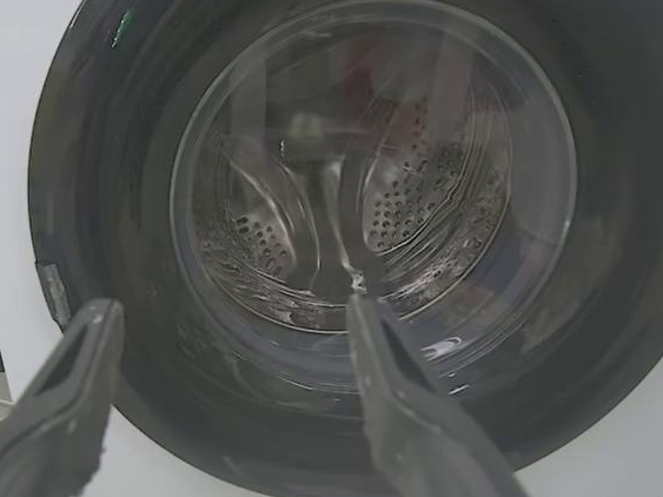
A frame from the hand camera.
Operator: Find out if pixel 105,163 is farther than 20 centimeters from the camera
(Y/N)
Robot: Y
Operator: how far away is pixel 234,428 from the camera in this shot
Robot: roughly 46.7 centimeters
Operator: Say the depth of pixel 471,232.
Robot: roughly 51.1 centimeters
